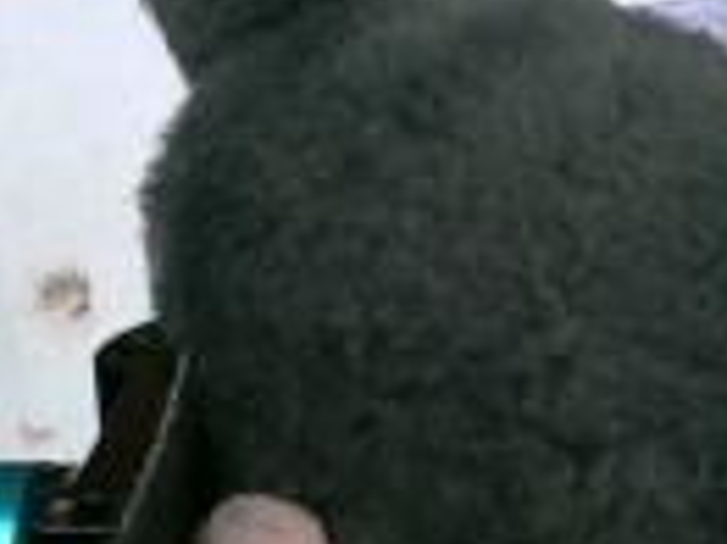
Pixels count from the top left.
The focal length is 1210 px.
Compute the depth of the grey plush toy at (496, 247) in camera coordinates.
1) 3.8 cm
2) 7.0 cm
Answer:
2
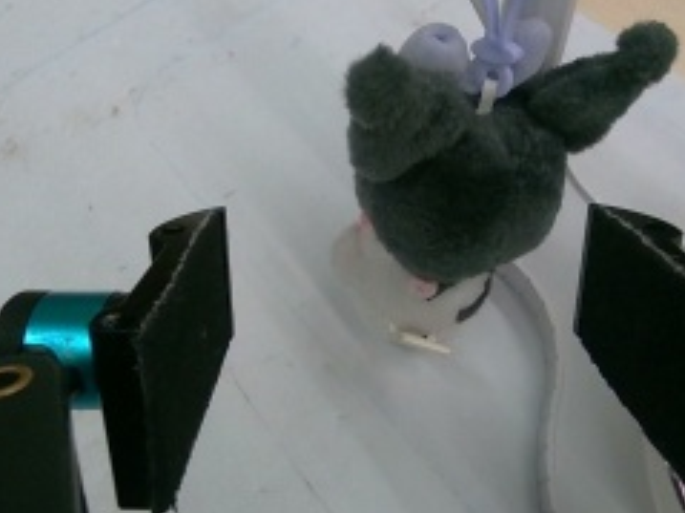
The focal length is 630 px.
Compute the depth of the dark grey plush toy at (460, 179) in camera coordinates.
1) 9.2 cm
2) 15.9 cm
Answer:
2
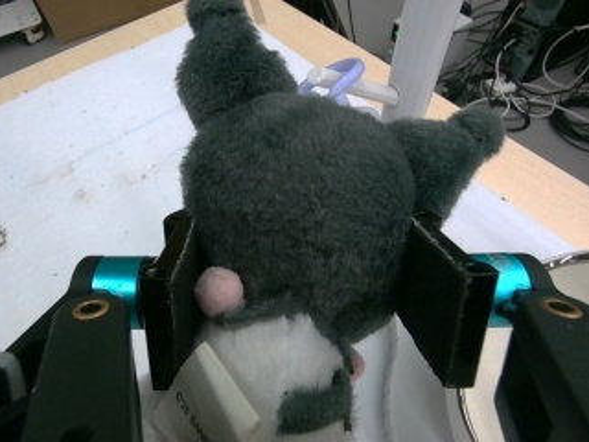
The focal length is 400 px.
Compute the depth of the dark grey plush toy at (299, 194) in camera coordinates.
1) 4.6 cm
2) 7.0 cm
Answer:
2
